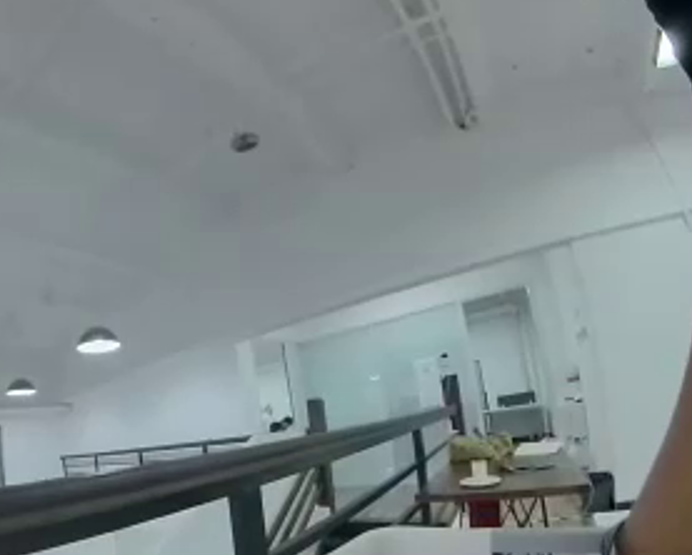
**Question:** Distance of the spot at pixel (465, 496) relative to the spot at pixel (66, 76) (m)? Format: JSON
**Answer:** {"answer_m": 3.40}

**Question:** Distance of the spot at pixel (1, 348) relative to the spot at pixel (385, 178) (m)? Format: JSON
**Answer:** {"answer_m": 6.14}

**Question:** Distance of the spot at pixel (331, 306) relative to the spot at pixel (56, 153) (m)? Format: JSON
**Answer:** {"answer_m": 2.97}

